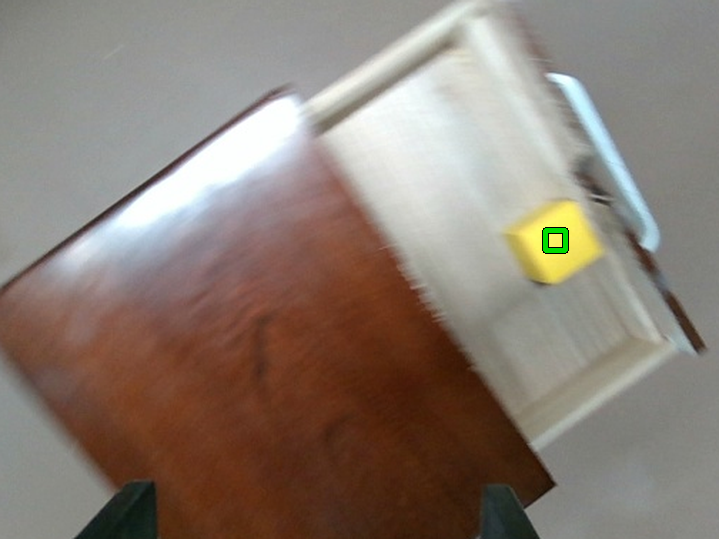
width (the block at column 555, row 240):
6.2 cm
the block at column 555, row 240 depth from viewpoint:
43.9 cm
